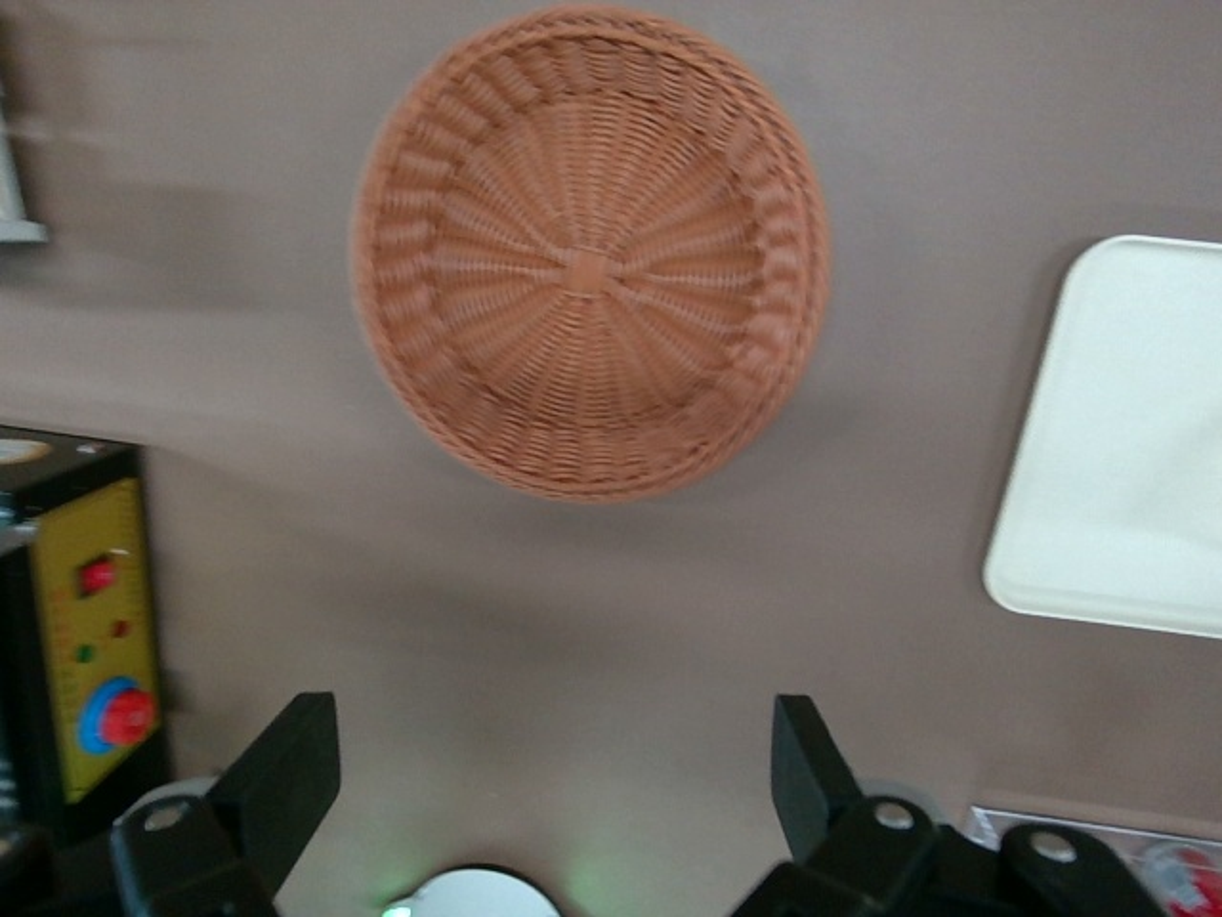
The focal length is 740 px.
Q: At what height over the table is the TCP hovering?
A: 380 mm
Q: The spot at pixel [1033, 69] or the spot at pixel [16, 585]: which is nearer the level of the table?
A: the spot at pixel [1033, 69]
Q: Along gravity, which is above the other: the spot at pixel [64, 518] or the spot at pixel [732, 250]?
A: the spot at pixel [64, 518]
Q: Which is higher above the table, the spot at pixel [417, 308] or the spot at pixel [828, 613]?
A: the spot at pixel [417, 308]
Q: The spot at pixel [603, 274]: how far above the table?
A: 15 mm
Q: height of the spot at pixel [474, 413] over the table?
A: 30 mm
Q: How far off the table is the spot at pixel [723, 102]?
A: 46 mm
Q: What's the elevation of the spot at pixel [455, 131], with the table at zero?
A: 29 mm
